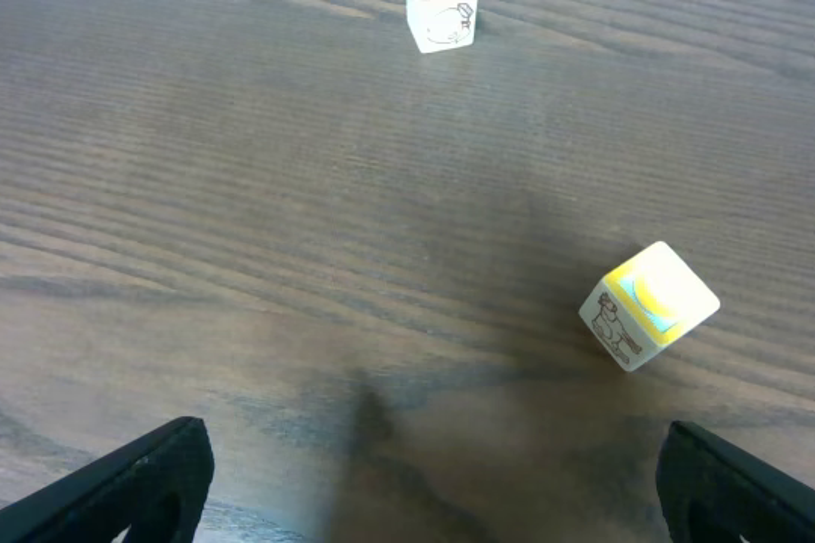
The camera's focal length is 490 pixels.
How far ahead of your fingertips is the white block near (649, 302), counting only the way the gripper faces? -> 2.8 inches
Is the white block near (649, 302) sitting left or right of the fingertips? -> right
